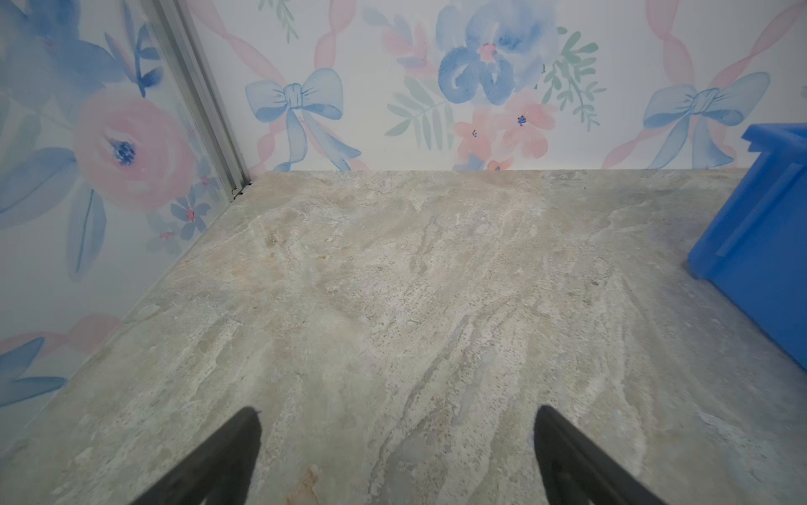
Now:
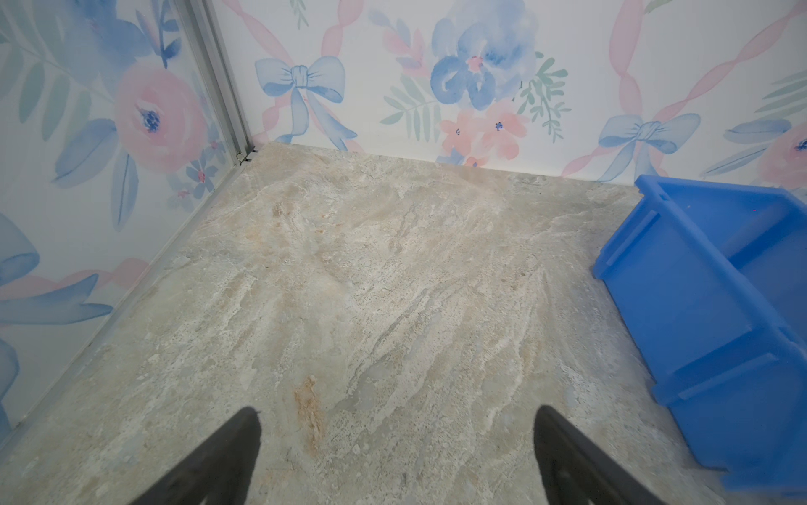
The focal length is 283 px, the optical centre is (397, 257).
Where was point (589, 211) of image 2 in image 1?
[653, 200]
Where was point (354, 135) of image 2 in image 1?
[358, 153]
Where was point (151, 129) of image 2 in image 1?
[125, 161]
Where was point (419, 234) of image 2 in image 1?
[446, 248]
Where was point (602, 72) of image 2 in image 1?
[640, 39]
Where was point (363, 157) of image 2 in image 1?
[369, 175]
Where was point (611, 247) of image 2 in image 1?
[719, 231]
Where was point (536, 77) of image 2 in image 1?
[561, 57]
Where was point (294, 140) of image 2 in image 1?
[293, 167]
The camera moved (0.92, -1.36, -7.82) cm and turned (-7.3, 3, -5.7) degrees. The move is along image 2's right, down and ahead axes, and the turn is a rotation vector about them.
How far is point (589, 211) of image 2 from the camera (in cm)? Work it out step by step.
In image 1: (653, 200)
Lens distortion: small
With the camera's turn undone = (653, 200) rotated by (7.3, -3, 5.7) degrees = (640, 190)
Parallax in x = 640 - 589 = 51 px
Pixels from centre = 640 - 397 = 243 px
Depth = (focal length * move right - pixels from centre * move ahead) / parallax = (283 * 0.92 - 243 * (-7.82)) / 51 = (260.36 - (-1900.26)) / 51 = 2160.62 / 51 = 42.4 cm
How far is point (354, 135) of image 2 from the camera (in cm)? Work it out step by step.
In image 1: (358, 153)
Lens distortion: small, but non-square pixels can throw off triangulation
Estimated depth: about 49.4 cm
